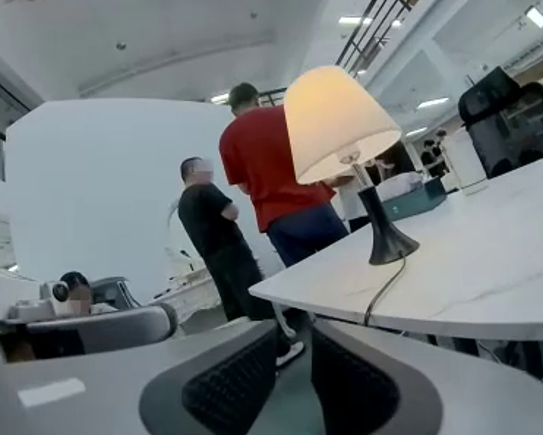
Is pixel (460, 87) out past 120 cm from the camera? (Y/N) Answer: Y.
